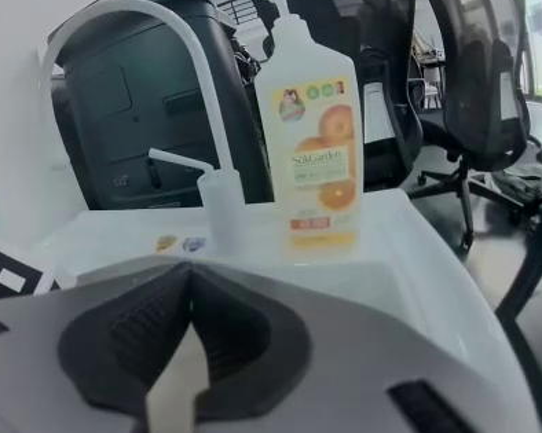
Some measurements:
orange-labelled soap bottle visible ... True
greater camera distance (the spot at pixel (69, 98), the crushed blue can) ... No crushed blue can in view
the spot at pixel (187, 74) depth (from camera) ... 14.7 inches
